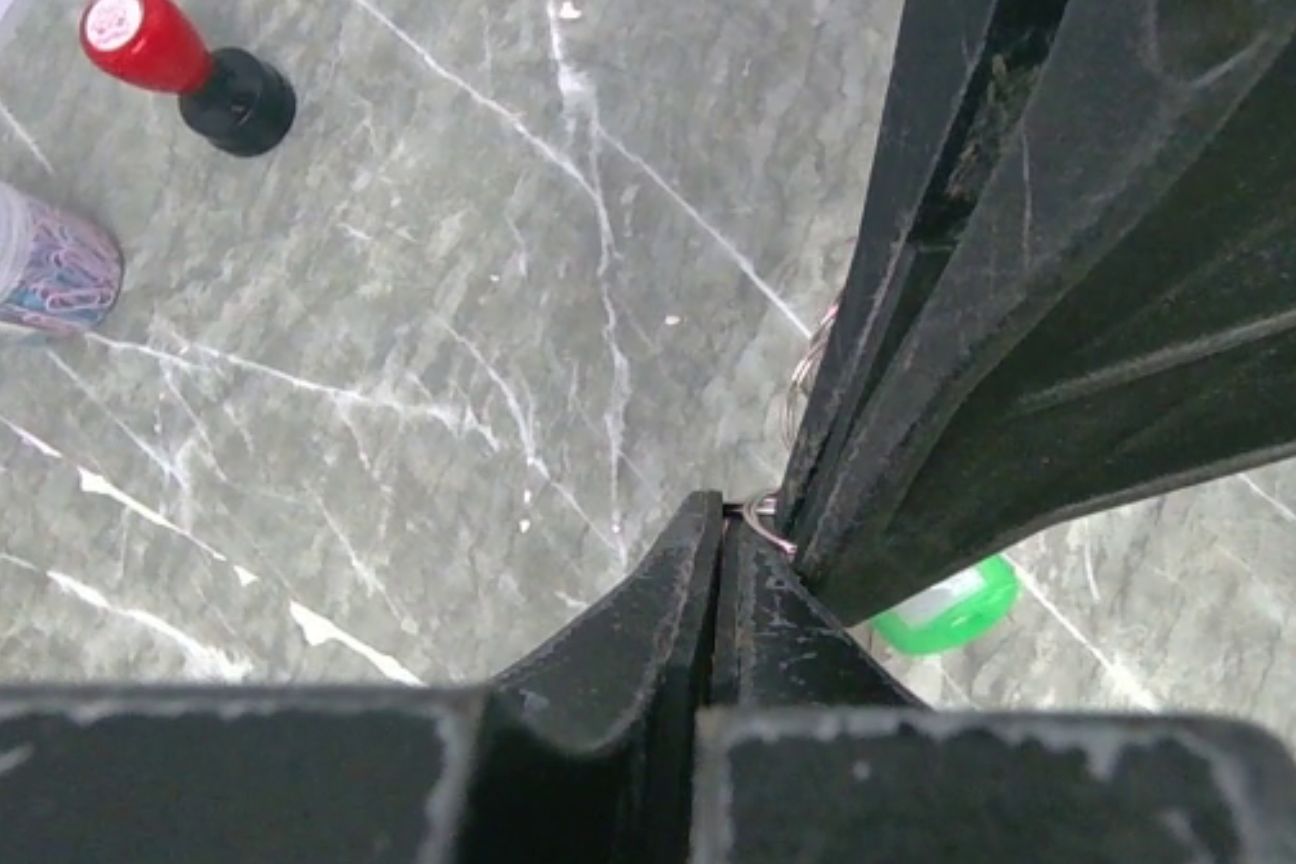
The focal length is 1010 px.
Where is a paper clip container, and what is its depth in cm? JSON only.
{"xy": [14, 255], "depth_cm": 38.1}
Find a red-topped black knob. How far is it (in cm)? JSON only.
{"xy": [181, 63], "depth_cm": 37.4}
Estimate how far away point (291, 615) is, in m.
0.382
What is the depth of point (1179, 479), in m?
0.112
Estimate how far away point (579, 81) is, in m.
0.403
